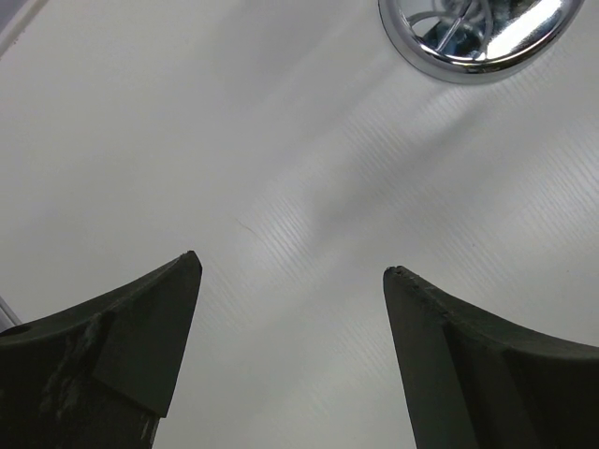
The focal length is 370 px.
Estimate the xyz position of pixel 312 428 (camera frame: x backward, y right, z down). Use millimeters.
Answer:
(-345, 10, 189)

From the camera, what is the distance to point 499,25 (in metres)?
0.27

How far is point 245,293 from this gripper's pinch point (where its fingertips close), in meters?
0.20

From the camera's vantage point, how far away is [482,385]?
7.3 centimetres

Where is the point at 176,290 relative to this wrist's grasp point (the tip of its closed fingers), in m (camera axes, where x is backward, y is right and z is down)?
(0.022, -0.037, 0.003)

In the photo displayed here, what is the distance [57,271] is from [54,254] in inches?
0.68

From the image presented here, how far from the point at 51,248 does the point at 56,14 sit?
0.22m

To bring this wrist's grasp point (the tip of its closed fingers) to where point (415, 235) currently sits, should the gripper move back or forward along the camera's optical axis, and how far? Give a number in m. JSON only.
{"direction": "forward", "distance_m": 0.160}

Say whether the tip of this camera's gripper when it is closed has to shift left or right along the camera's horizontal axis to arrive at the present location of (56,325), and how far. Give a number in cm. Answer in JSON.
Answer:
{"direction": "left", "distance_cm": 4.9}

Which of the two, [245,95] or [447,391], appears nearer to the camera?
[447,391]

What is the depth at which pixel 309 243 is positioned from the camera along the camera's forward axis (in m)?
0.32

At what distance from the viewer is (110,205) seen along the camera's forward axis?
349mm

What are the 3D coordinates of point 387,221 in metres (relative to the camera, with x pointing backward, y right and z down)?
(-0.312, 0.072, -0.007)

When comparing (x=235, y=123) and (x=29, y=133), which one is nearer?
(x=235, y=123)

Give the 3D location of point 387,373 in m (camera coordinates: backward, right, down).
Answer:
(-0.327, 0.076, 0.130)

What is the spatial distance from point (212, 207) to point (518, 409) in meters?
0.30

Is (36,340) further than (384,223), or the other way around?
(384,223)

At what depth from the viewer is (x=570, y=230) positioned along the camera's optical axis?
0.954ft

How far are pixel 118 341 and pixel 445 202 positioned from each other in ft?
0.90

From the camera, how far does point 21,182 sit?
0.36 meters

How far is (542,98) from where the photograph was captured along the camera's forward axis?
0.927 feet

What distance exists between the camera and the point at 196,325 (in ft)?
1.15

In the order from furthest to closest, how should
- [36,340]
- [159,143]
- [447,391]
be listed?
[159,143], [447,391], [36,340]

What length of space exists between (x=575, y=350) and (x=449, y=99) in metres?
0.27

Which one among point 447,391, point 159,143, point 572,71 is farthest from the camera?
point 159,143

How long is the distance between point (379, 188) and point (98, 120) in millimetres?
267

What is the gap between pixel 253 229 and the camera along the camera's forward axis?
0.33m
